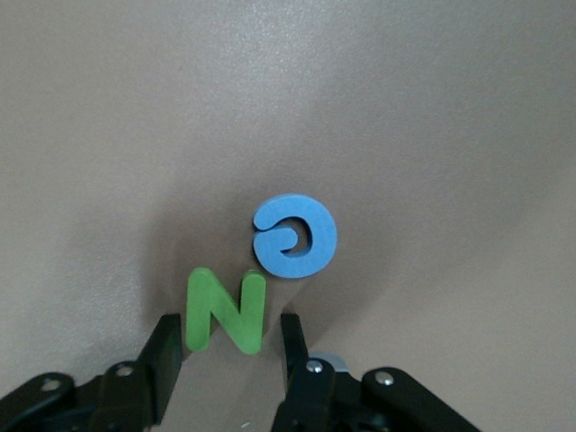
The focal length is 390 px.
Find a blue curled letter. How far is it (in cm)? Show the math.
Position in the image: (275, 240)
Edge pixels: (295, 194), (295, 278)
Size in the image = 278 − 194 = 84 px
Real size ≈ 3.1 cm
Depth = focal length × real size ÷ size in the image = 390 × 3.1 ÷ 84 = 14.4 cm
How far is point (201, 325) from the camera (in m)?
0.146
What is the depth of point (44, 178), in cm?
14.9
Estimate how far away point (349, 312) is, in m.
0.153
